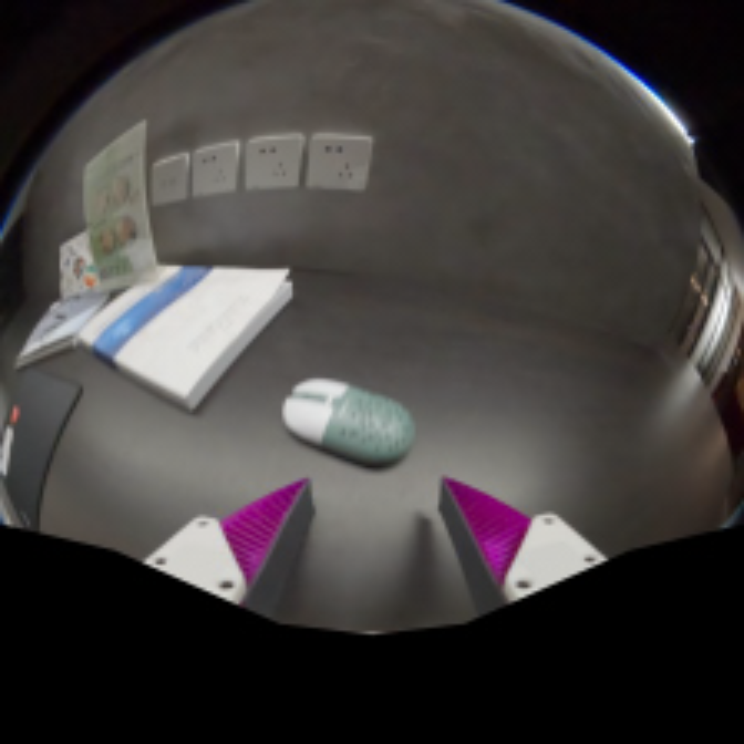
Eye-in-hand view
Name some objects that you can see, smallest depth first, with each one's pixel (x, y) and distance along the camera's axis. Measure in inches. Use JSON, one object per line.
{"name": "green and white mouse", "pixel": [347, 420], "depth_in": 8.8}
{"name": "white book", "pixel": [177, 333], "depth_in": 10.7}
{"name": "white wall socket", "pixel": [171, 177], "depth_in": 12.3}
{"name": "white wall socket", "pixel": [214, 167], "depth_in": 12.6}
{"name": "white wall socket", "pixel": [277, 161], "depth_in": 12.9}
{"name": "white wall socket", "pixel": [337, 161], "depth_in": 13.2}

